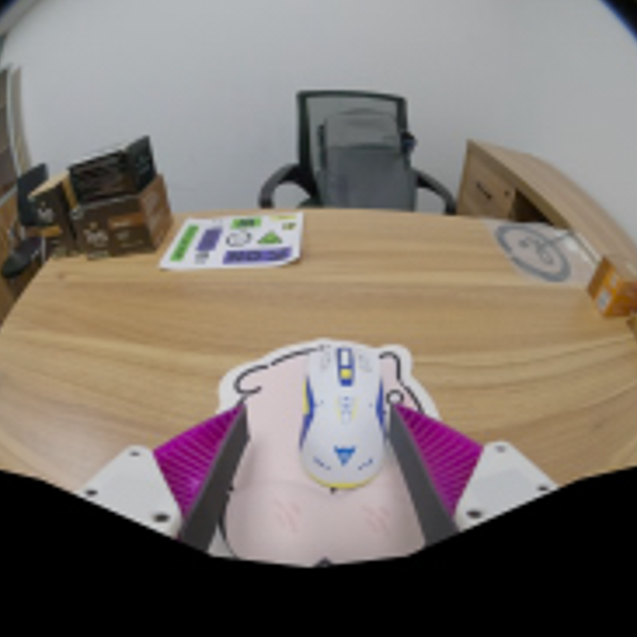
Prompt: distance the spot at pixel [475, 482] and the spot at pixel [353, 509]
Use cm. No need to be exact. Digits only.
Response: 14

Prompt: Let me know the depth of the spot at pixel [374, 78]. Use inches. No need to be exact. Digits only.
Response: 44

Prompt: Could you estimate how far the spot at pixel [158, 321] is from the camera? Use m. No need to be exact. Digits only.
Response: 0.32

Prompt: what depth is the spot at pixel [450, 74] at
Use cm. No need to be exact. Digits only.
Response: 105

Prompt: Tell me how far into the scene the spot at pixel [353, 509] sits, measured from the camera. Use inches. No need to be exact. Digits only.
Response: 7

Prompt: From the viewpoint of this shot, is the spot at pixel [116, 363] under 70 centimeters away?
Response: yep

